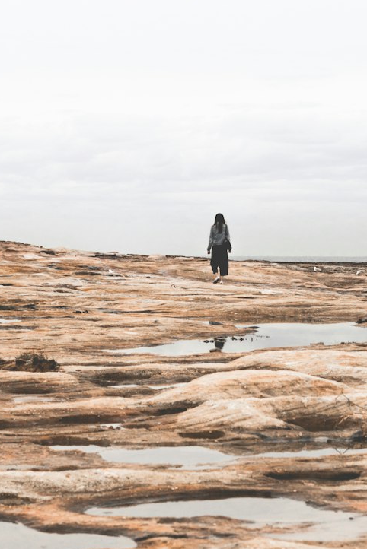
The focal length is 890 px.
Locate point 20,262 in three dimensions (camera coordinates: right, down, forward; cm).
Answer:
(-898, -66, 5002)

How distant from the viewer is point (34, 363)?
18.7 meters

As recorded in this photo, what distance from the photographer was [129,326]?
2658 centimetres

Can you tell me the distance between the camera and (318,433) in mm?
13965

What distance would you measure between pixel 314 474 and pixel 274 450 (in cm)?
145

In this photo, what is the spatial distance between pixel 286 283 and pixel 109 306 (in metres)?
15.7

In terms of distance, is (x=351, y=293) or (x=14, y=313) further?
(x=351, y=293)

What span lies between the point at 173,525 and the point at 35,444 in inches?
166

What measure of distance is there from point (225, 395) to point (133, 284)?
27.4 metres

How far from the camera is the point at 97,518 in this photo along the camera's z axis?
9.63m

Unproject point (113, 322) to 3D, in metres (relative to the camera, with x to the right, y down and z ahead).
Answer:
(-2.11, 1.45, 27.48)

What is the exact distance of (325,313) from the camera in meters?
31.6

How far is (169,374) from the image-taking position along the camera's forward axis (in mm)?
18385

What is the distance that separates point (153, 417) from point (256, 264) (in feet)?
140

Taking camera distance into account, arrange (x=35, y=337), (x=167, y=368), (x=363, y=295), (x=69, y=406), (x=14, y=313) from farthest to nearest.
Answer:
(x=363, y=295) > (x=14, y=313) > (x=35, y=337) > (x=167, y=368) > (x=69, y=406)

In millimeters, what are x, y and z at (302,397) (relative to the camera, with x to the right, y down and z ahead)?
(1973, 2033, 14839)

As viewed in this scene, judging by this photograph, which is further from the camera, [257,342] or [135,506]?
[257,342]

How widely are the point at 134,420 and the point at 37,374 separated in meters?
3.90

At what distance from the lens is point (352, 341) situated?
24408 millimetres

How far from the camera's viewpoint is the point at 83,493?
34.5 ft

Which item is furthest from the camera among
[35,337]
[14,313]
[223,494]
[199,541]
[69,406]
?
[14,313]

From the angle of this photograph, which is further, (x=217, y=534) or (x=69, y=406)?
(x=69, y=406)

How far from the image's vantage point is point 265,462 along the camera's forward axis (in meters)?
12.0
